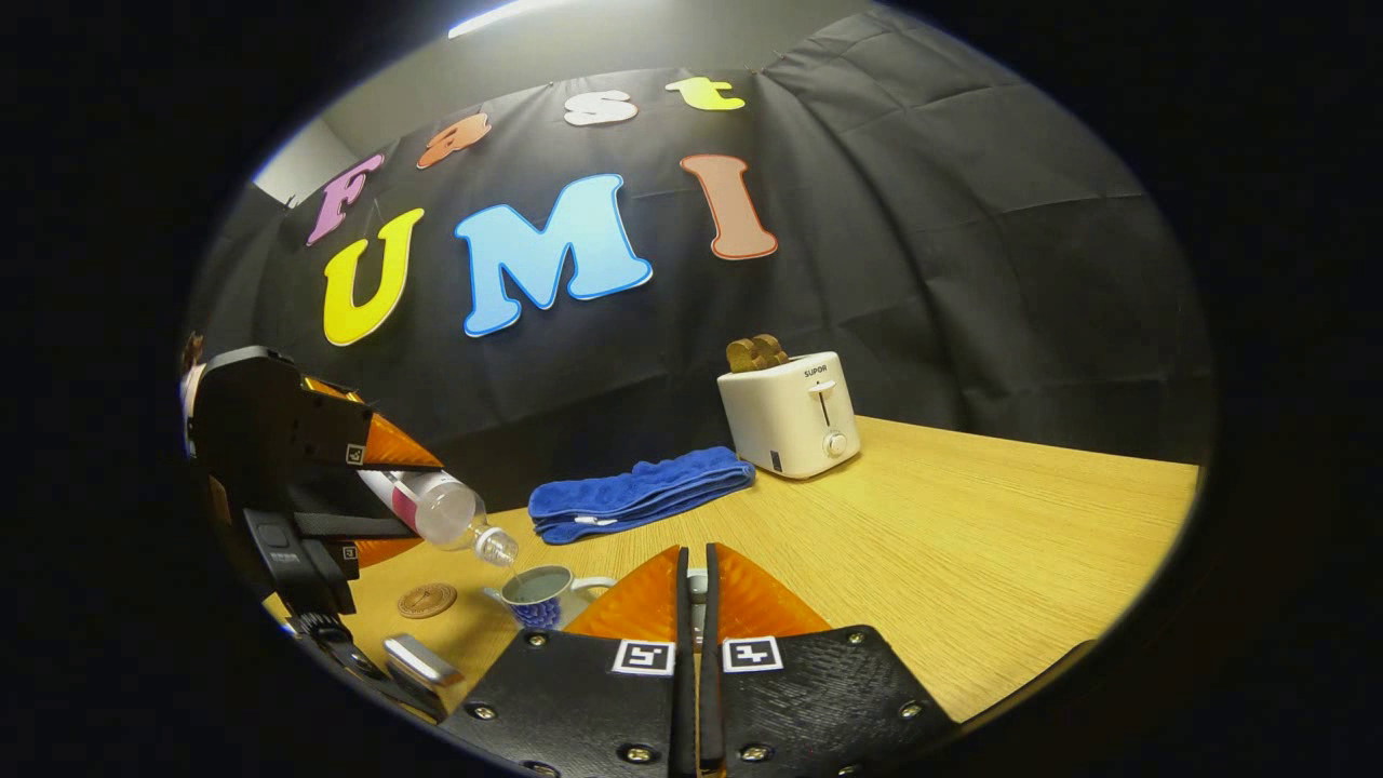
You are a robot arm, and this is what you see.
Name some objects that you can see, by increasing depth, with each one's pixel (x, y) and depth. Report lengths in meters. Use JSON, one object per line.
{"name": "blue and white cup", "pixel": [545, 597], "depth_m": 0.182}
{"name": "white toaster", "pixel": [795, 418], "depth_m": 0.407}
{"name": "blue towel", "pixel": [562, 512], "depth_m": 0.430}
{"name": "blue letter M", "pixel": [583, 220], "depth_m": 0.589}

